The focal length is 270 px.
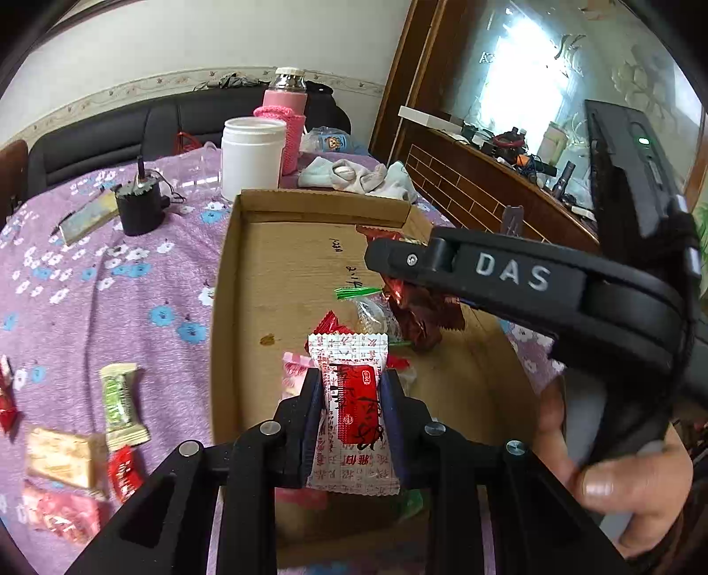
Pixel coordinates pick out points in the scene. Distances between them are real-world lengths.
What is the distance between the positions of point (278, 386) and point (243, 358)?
33 mm

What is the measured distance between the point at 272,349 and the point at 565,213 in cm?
83.4

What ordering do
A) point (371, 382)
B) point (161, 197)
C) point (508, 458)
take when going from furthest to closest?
point (161, 197) → point (371, 382) → point (508, 458)

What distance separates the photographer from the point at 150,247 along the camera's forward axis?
0.229 metres

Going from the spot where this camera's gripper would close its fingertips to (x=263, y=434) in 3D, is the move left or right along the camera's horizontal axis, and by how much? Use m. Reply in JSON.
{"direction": "left", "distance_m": 0.027}

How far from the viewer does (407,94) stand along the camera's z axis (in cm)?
115.7

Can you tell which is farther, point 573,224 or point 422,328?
point 573,224

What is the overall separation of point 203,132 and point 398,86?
1041 millimetres

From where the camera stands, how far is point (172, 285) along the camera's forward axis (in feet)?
0.659

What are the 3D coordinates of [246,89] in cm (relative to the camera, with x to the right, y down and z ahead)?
(-50.9, -106.2, 95.3)

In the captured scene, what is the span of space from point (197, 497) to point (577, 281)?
0.109 meters

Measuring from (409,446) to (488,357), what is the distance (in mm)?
167

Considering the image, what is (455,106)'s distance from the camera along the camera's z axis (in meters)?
1.061

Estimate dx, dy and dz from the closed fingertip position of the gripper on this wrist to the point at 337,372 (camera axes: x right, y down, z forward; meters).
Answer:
(-0.005, -0.005, -0.012)

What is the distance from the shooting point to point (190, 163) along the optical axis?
38.1 centimetres

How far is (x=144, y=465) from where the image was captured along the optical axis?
10.6 centimetres

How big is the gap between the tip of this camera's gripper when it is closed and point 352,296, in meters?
0.066

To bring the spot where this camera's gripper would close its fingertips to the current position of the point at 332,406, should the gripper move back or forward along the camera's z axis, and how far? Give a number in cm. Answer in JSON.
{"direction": "back", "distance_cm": 2.3}

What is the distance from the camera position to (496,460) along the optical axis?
0.064m

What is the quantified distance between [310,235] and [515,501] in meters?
0.277

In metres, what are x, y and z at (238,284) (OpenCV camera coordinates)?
(-0.093, -0.017, 0.215)

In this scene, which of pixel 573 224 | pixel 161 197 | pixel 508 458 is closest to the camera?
pixel 508 458

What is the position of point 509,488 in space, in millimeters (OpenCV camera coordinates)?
(43, 49, 51)

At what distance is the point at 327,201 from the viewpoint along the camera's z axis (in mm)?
283

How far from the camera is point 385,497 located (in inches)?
5.15

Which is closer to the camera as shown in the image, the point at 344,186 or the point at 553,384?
the point at 553,384

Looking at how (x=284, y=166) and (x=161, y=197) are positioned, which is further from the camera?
(x=284, y=166)
